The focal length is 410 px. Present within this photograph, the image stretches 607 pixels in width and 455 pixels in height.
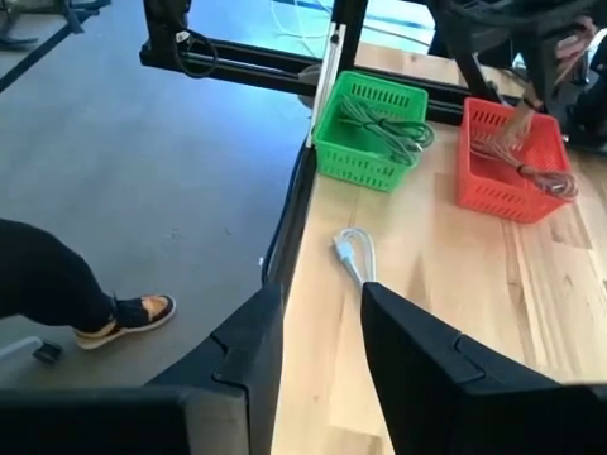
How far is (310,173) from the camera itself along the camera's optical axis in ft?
1.60

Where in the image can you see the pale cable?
(354,253)

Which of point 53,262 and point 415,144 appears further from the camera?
point 53,262

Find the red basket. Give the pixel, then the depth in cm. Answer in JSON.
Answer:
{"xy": [505, 169], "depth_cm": 52.1}

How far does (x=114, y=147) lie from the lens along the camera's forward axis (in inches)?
65.01

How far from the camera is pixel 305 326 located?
36.2 centimetres

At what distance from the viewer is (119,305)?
1.09 metres

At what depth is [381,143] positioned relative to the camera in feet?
1.64

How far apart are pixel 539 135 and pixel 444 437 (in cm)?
56.1

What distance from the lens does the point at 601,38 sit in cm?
51.9

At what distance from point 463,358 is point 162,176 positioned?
1631 millimetres

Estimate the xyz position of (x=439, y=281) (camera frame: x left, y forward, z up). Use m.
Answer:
(-0.134, 0.410, -0.053)

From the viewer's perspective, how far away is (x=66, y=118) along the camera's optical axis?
68.01 inches

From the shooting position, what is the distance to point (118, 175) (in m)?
1.55

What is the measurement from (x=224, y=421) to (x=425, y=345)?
0.04 meters

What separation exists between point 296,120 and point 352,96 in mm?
1390

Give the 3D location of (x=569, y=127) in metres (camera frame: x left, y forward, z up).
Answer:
(-0.365, 0.571, 0.138)

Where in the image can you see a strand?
(521, 127)

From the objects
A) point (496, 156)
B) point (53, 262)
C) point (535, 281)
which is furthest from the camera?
point (53, 262)

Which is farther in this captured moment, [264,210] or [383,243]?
[264,210]
